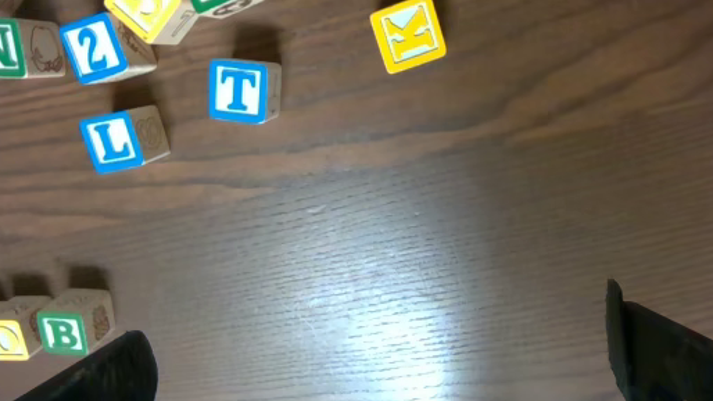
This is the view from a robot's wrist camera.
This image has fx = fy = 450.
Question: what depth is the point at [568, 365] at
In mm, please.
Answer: 297 mm

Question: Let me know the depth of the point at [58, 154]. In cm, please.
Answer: 28.5 cm

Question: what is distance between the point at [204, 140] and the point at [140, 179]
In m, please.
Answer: 0.051 m

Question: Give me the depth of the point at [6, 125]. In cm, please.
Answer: 28.2 cm

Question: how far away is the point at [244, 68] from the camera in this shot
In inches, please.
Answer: 9.0 in

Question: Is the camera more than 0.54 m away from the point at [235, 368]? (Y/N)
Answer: N

